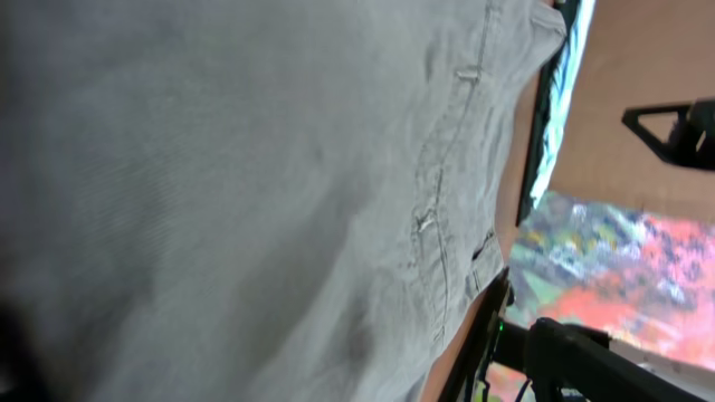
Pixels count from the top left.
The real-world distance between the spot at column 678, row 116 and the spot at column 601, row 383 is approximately 41.2 cm.
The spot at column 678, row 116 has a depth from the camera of 35.5 cm.
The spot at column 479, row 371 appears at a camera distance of 47.8 cm.
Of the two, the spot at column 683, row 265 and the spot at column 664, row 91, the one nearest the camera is the spot at column 664, row 91.
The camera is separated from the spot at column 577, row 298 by 107.9 cm.
